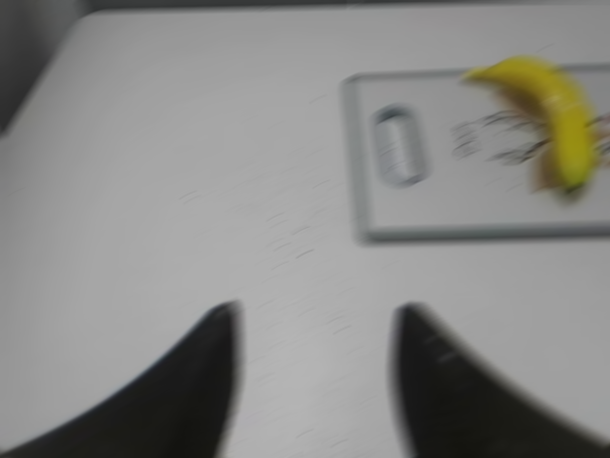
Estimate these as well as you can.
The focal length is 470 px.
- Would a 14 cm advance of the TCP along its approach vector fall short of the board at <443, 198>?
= Yes.
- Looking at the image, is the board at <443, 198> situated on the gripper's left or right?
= right
